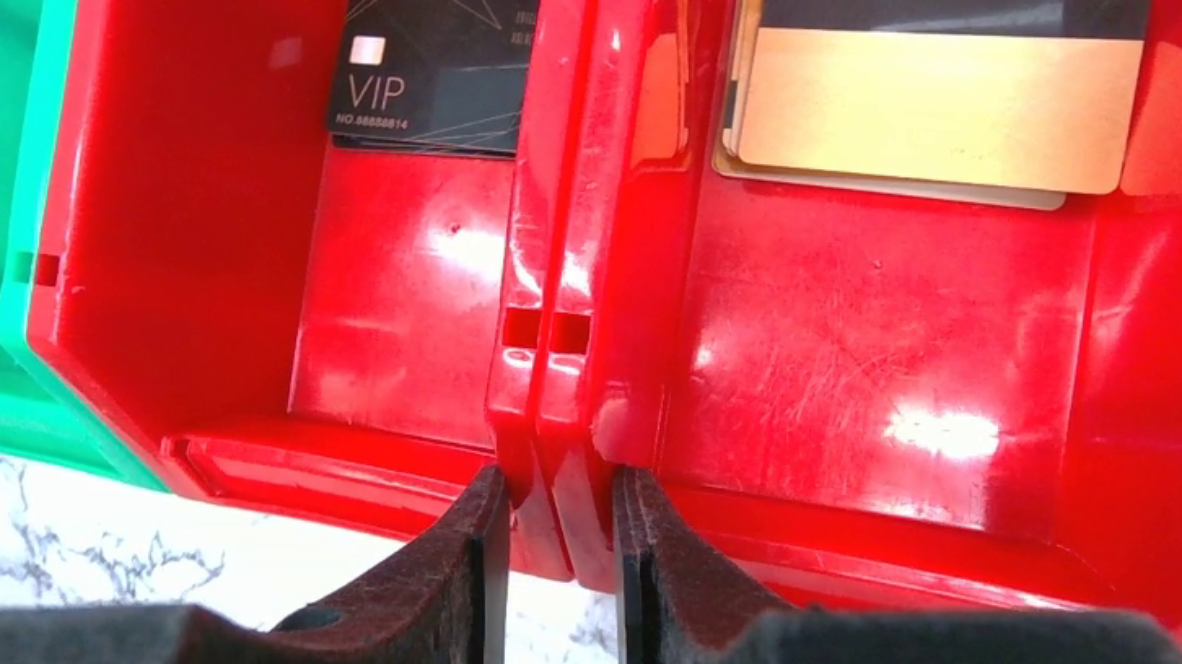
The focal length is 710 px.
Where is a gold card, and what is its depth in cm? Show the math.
Pixel: (936, 90)
Opposite edges: (740, 76), (1133, 97)
Span in the image = sqrt((1133 - 740)^2 + (97 - 76)^2) = 394 px
True span ≈ 9.2 cm
Depth = focal length * true span / span in the image = 710 * 9.2 / 394 = 16.6 cm
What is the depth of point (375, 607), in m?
0.077
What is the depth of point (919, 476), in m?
0.180
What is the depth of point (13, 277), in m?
0.157
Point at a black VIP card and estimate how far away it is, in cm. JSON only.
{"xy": [429, 88], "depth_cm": 20.5}
